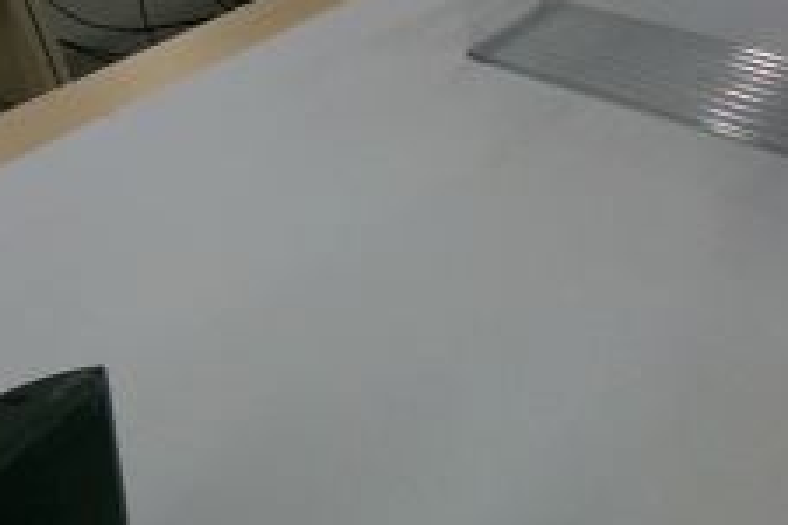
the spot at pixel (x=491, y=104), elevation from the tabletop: 0 mm.
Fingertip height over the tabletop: 110 mm.
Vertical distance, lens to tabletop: 196 mm.
